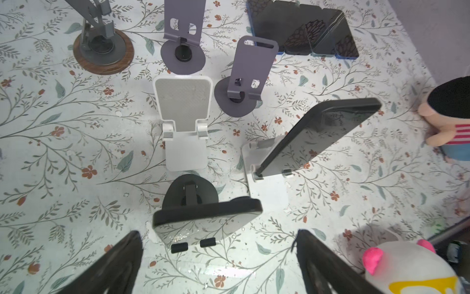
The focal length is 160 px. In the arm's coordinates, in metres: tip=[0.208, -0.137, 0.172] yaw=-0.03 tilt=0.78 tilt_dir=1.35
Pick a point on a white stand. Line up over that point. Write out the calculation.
White stand: at (268, 189)
Where the gripper would land: (198, 215)
Offset right in the image ≈ 0.115 m
Offset up in the image ≈ 0.036 m
Image right, in the arm's axes = (cos(yaw), sin(yaw)) = (cos(-0.03), sin(-0.03)) = (1.000, -0.030)
Image up, in the arm's axes = (-sin(yaw), cos(yaw)) = (0.030, 1.000)
Move = offset right × image right + offset up × image up = 0.115 × (1.000, -0.030) + 0.036 × (0.030, 1.000) = (0.116, 0.033) m
New position = tip + move = (0.208, -0.137) + (0.116, 0.033) = (0.324, -0.104) m
Length of the move = √(0.116² + 0.033²) = 0.121 m
Lined up before moving (within 0.02 m)? 0.121 ≥ 0.02, so no
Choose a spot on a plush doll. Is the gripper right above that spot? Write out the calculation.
Plush doll: at (405, 267)
Where the gripper would land: (198, 215)
Offset right in the image ≈ 0.288 m
Offset up in the image ≈ -0.064 m
Image right, in the arm's axes = (cos(yaw), sin(yaw)) = (cos(-0.03), sin(-0.03)) = (1.000, -0.030)
Image up, in the arm's axes = (-sin(yaw), cos(yaw)) = (0.030, 1.000)
Move = offset right × image right + offset up × image up = 0.288 × (1.000, -0.030) + (-0.064) × (0.030, 1.000) = (0.286, -0.073) m
New position = tip + move = (0.208, -0.137) + (0.286, -0.073) = (0.494, -0.210) m
Length of the move = √(0.286² + (-0.073)²) = 0.295 m
Lined up (within 0.02 m)? 0.295 ≥ 0.02, so no
